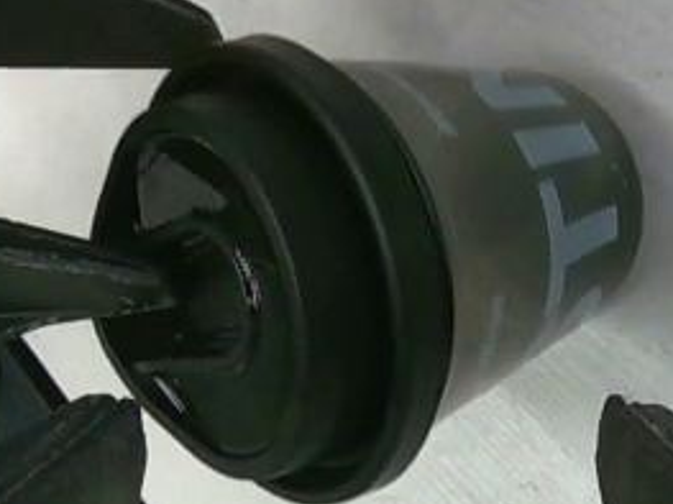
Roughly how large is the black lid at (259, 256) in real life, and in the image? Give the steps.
True size ≈ 8.4 cm
Opposite edges: (170, 78), (374, 485)
Size in pixels = √((374 - 170)² + (485 - 78)²) = 455 px
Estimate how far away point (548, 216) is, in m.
0.195
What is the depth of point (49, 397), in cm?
48.3
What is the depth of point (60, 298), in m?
0.188
